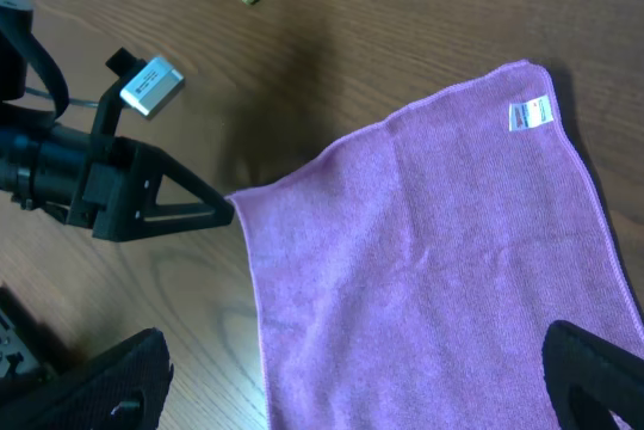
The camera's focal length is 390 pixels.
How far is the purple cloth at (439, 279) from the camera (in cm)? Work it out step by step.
Physical size ~ 30.8 cm
Edges: (262, 346), (605, 218)
Size in the image = sqrt((605 - 262)**2 + (346 - 218)**2) = 366 px
Distance = focal length * physical size / size in the image = 390 * 30.8 / 366 = 32.8 cm
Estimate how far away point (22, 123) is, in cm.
26.0
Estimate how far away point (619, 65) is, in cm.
29.6
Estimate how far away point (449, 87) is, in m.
0.342
